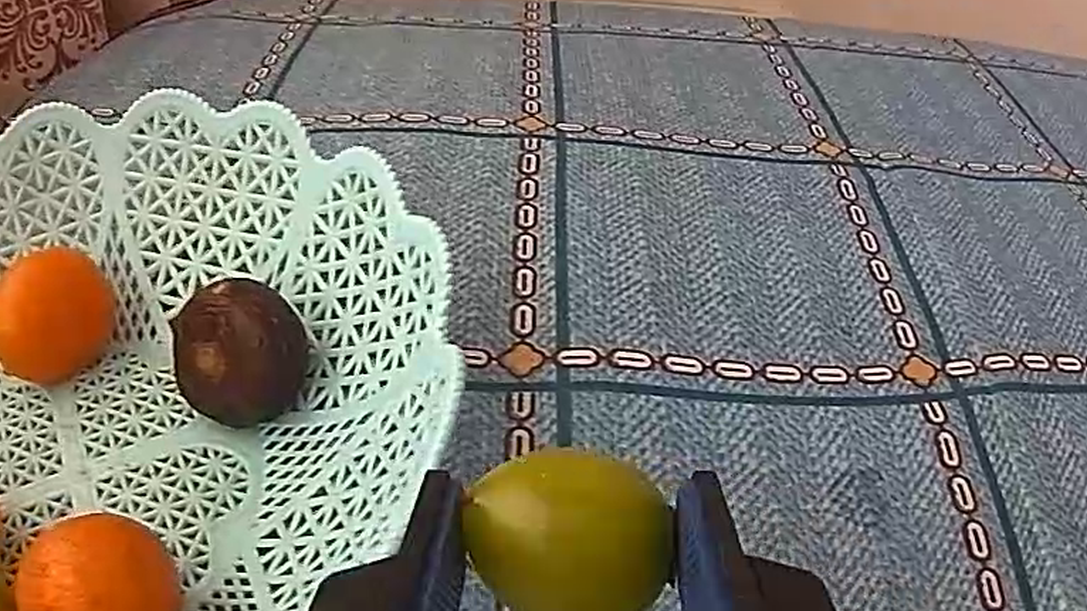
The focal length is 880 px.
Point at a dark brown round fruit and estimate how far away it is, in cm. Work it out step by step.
Position in the image: (241, 352)
Edge pixels: (236, 277), (246, 429)
Size in pixels = √((246 − 236)² + (429 − 277)²) = 152 px
Real size ≈ 3.9 cm
Depth = focal length × real size ÷ size in pixels = 880 × 3.9 ÷ 152 = 22.6 cm
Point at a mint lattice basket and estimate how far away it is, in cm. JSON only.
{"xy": [234, 160], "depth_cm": 25.2}
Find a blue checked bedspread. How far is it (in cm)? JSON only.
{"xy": [857, 233], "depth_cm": 31.7}
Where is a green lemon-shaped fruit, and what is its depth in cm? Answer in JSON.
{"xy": [565, 542], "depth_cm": 11.5}
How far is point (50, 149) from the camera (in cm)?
24.6
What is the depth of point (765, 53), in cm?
44.8
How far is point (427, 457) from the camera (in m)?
0.16
